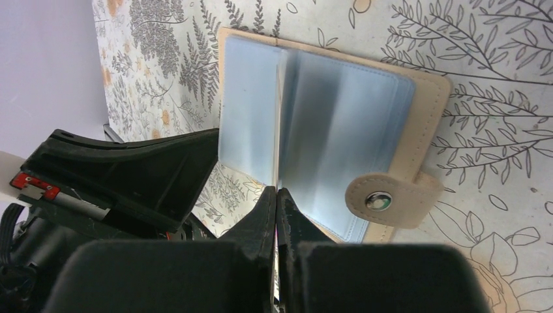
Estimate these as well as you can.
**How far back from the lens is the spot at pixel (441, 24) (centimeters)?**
11.0 cm

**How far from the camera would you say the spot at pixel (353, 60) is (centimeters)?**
13.9 cm

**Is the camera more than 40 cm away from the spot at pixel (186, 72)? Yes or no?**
no

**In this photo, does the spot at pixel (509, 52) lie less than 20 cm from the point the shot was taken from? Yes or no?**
yes

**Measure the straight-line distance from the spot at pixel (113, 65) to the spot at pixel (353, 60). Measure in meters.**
0.449 m

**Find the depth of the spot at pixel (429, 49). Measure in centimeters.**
11.5 cm

